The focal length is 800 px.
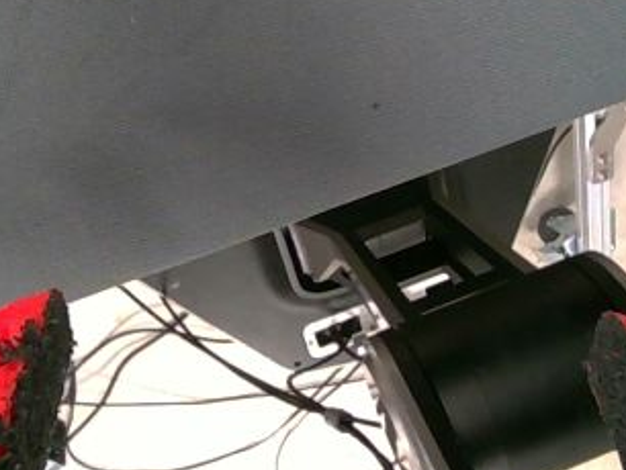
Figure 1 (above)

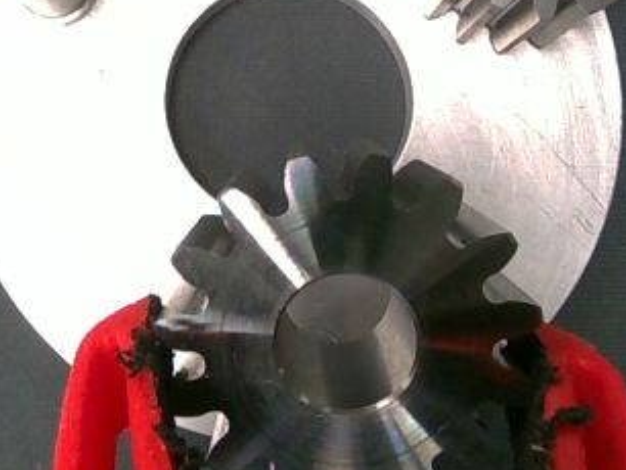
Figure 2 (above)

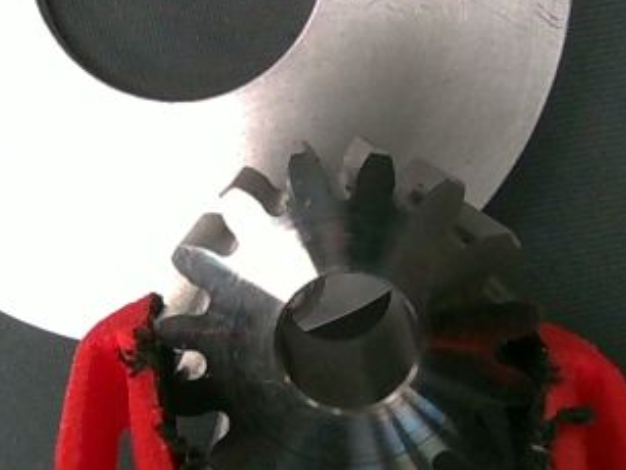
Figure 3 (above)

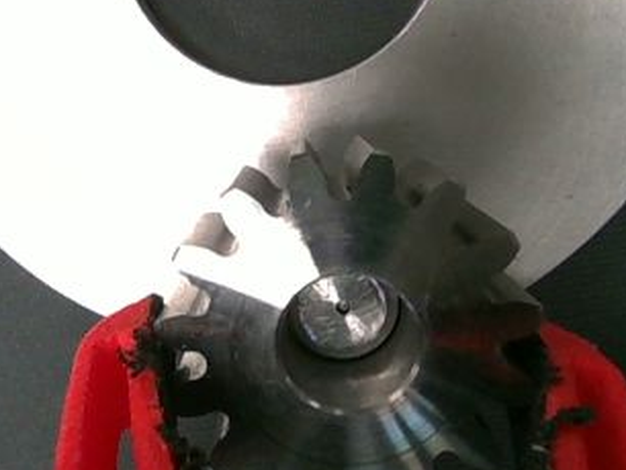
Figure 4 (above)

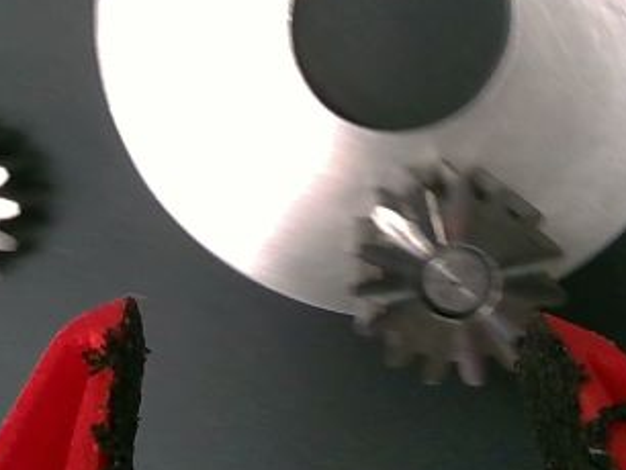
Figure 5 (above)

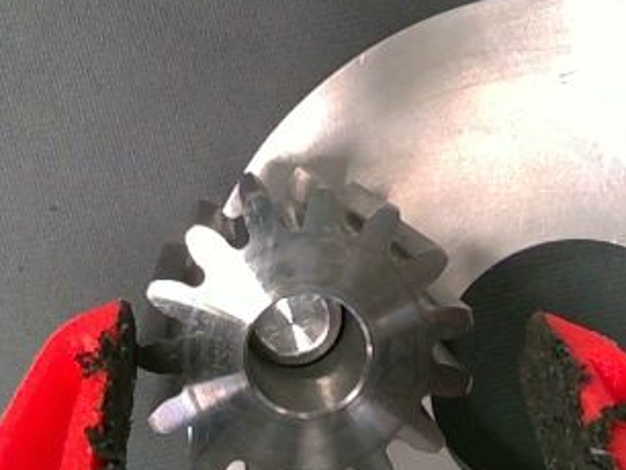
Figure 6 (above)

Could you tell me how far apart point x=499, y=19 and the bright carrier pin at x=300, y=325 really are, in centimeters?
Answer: Roughly 6.5 centimetres.
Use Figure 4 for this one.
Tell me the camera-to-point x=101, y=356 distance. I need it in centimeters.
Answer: Roughly 8.7 centimetres.
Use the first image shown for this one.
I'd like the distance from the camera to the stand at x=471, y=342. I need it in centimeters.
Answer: Roughly 50.5 centimetres.
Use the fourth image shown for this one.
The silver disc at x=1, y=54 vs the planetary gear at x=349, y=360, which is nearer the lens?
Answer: The planetary gear.
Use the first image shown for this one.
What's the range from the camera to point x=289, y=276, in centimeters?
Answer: Roughly 91.7 centimetres.
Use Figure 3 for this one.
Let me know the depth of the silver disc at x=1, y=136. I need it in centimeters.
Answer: Roughly 13.3 centimetres.
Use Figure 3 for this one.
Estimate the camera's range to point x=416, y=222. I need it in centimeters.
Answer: Roughly 8.9 centimetres.
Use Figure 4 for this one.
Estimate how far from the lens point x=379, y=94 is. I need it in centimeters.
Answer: Roughly 12.4 centimetres.
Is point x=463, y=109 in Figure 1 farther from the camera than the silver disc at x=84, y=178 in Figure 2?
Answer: Yes.
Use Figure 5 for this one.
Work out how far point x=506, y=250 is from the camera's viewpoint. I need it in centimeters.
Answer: Roughly 15.6 centimetres.
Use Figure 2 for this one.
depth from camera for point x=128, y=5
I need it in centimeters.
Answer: Roughly 15.9 centimetres.
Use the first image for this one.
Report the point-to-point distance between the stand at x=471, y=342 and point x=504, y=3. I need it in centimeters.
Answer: Roughly 33.5 centimetres.
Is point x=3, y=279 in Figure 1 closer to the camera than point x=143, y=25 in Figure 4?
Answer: No.
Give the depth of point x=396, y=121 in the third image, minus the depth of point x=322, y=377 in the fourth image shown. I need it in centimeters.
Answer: 4.7 centimetres.
